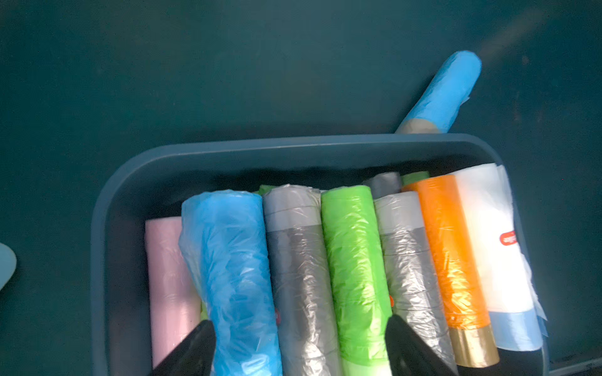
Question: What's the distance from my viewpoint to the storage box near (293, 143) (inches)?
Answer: About 6.3 in from the camera.

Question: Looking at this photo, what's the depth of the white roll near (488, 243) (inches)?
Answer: 6.9 in or so.

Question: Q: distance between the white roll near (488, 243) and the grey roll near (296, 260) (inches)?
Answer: Straight line: 6.5 in.

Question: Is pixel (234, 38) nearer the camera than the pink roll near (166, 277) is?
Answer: no

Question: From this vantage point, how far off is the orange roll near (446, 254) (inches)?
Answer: Close to 6.8 in.

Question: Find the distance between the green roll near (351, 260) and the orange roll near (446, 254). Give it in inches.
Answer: ~3.5 in

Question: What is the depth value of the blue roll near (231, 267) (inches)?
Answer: It's roughly 5.1 in from the lens.

